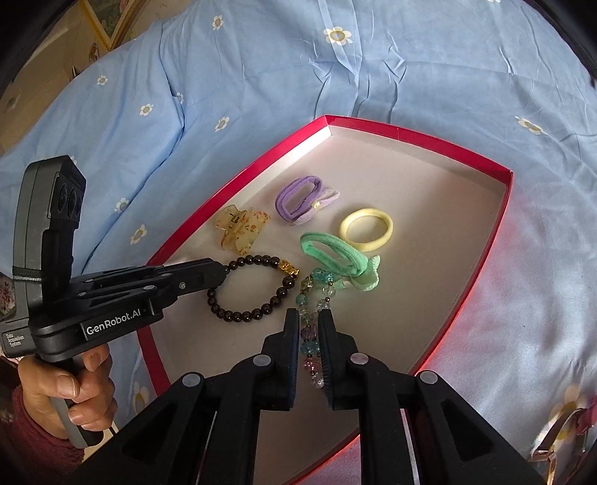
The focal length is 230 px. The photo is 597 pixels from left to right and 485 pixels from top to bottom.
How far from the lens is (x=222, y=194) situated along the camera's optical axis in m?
0.207

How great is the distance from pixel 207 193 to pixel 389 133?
24.0cm

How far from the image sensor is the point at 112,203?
0.455m

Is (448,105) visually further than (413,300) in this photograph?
Yes

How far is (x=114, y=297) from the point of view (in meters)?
0.090

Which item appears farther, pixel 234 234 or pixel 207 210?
pixel 207 210

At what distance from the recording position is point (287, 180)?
223 mm

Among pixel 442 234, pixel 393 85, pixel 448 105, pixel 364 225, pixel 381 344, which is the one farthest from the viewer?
pixel 393 85

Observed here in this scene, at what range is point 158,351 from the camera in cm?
14.7

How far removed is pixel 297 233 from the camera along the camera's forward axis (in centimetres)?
17.8

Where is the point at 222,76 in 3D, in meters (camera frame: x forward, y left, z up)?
(0.408, 0.196, 0.440)

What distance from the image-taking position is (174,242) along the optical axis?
196 mm

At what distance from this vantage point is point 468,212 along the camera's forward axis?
13.6cm

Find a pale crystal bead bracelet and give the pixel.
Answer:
(324, 278)

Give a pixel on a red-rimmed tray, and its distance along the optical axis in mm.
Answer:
(460, 249), 125 mm

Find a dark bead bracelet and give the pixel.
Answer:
(276,299)

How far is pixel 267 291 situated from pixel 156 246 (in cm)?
23.6

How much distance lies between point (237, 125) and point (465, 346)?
19.85 inches

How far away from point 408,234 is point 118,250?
503 mm

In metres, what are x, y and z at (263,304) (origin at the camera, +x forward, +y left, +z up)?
(0.148, 0.026, -0.032)
